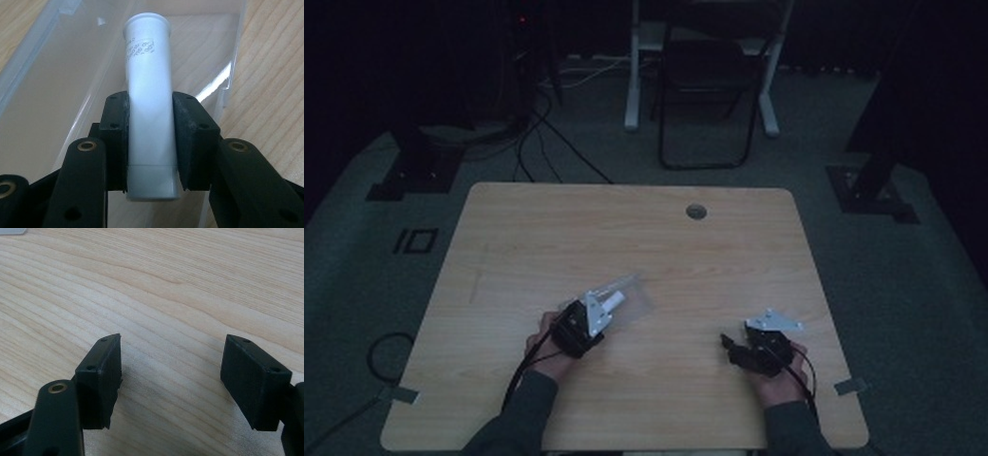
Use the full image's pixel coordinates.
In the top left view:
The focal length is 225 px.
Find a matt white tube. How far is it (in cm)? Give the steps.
Location: (148, 99)
Edges: (130, 107), (172, 105)
Span in the image = √((172 - 130)² + (107 - 105)²) = 42 px
Real span ≈ 1.8 cm
Distance = focal length × real span / span in the image = 225 × 1.8 / 42 = 9.6 cm
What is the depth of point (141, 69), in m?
0.101
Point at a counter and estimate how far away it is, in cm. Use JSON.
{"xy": [292, 58], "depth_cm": 12.4}
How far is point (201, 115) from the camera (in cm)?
8.2
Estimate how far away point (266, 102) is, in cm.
11.7
